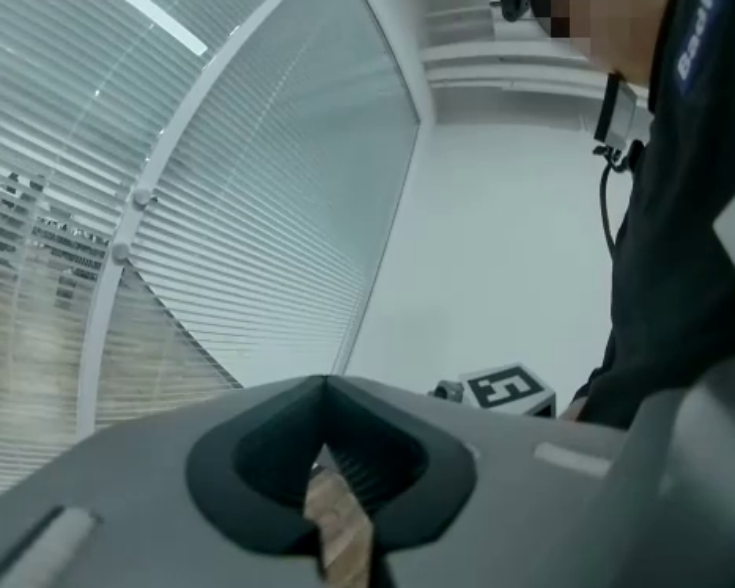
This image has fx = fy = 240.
The point at <504, 395> is how far from the camera in cm? Digits only.
15.0
With the point at <313, 426> as zero, what's the depth of the point at <236, 93> in cm? Digits only.
20.1
What's the depth of the point at <384, 167> in this frame in cm? Digits only.
83.6
